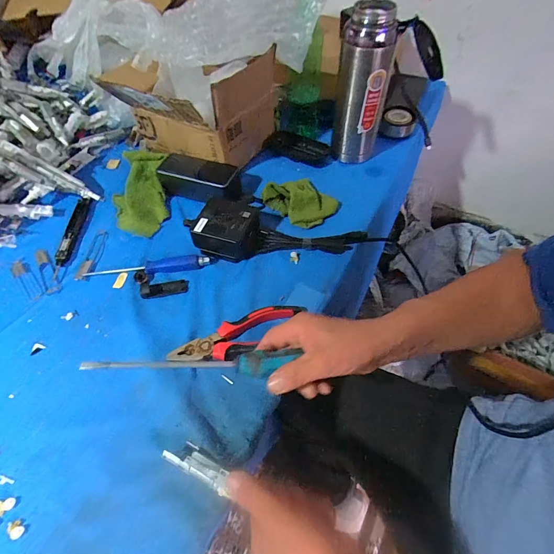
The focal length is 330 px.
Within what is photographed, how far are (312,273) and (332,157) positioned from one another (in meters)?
0.249

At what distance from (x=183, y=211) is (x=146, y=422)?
32.1 centimetres

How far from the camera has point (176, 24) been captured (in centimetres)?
52.8

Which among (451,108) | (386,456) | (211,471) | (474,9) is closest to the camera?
(211,471)

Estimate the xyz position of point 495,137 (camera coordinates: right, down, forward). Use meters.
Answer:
(0.515, -0.329, 0.778)

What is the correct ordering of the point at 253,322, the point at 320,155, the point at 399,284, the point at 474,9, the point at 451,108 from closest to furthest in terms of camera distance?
the point at 253,322, the point at 320,155, the point at 474,9, the point at 451,108, the point at 399,284

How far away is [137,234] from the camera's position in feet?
1.682

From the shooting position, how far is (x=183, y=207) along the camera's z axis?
546 mm

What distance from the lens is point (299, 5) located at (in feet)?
1.511

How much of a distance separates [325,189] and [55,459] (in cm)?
55.1

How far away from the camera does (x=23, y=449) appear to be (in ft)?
1.156

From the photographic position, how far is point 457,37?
70.4cm

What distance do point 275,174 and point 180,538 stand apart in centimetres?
52.3

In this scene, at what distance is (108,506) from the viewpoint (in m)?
0.322

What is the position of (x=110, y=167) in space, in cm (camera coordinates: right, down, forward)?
(-31.1, -20.5, 61.7)

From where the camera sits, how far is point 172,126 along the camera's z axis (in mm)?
537

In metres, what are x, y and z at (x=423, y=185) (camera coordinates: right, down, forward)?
(0.416, -0.260, 0.939)

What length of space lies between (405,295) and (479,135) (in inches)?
19.06

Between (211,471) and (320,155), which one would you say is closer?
(211,471)

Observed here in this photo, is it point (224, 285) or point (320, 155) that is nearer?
point (224, 285)

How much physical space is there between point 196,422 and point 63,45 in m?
0.737

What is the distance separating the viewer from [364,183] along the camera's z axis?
2.015 feet

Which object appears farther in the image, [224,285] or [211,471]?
[224,285]
